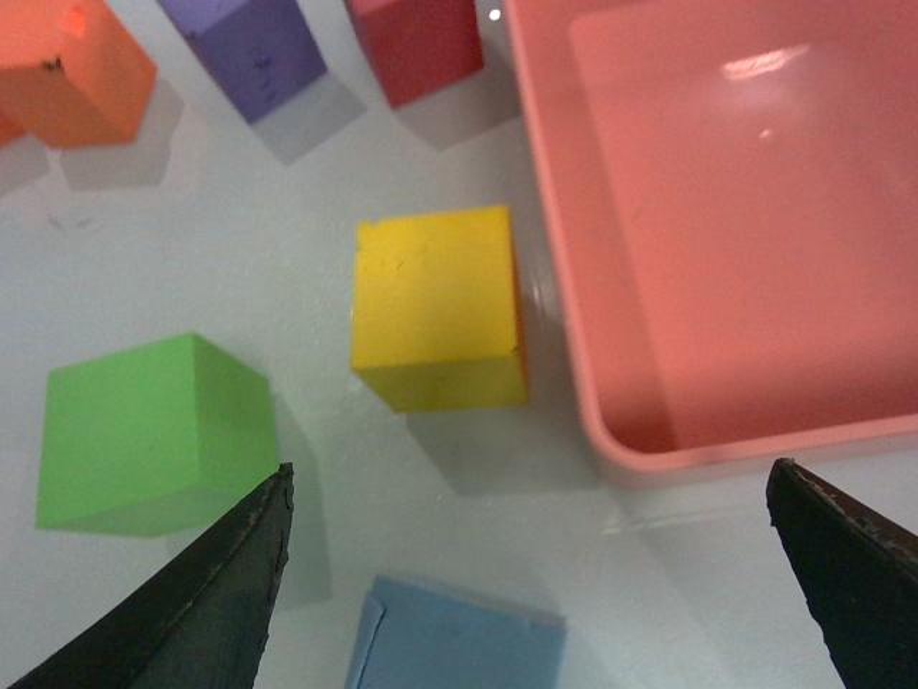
Tell me whether the pink bin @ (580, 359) is left or right of the end effector.
=> right
Tell me whether the green cube @ (151, 429) is left or right of the end effector.
=> left
Tell me whether the yellow cube @ (435, 305) is left or right of the end effector.
=> left
